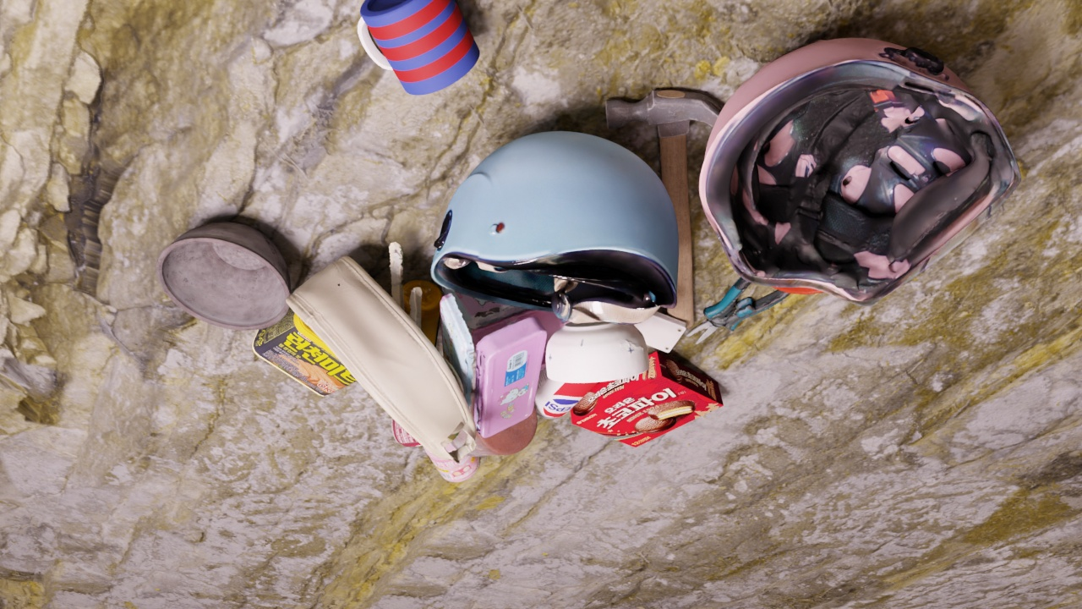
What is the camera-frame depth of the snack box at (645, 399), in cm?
103.4
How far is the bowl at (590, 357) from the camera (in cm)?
78.9
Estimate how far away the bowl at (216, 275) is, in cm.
88.5
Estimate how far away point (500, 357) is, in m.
0.820
